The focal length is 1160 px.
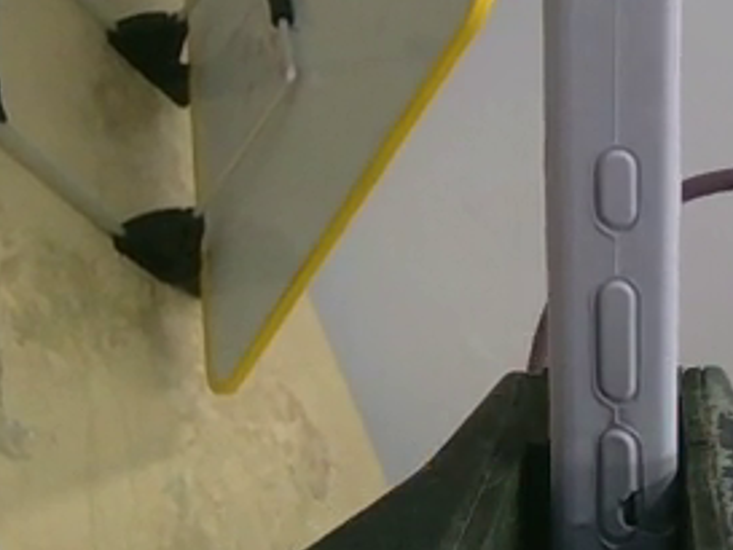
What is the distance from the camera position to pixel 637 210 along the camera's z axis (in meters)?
0.10

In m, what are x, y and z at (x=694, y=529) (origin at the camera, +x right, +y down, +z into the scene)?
(0.025, 0.020, 0.089)

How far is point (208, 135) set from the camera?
671 mm

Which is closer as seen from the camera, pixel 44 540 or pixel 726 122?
pixel 44 540

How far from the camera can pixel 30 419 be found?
50.4 cm

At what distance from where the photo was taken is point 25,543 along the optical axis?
474mm

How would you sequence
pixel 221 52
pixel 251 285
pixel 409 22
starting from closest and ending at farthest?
pixel 409 22 < pixel 251 285 < pixel 221 52

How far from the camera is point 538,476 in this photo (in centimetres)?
10.8

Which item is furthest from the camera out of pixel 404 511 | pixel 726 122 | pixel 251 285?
pixel 726 122

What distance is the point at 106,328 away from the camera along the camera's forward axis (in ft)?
1.91

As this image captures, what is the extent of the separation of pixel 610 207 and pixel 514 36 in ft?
2.38

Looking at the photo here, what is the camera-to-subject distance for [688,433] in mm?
112

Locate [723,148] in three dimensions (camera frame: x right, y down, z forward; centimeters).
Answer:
(24.0, -8.5, 75.8)

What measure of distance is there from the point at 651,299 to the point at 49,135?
1.769ft

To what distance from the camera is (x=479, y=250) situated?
81.7 centimetres

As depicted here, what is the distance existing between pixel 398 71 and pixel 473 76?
36.5 cm

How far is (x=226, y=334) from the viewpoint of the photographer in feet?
1.93

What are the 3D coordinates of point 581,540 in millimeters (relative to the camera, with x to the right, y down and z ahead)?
(19, 24, 104)

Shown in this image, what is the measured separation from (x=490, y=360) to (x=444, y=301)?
53 mm

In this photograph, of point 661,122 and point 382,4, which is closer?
point 661,122

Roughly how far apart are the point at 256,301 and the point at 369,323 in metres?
0.29

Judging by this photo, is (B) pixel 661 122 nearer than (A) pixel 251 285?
Yes

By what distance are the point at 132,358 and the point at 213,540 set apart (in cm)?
9.4
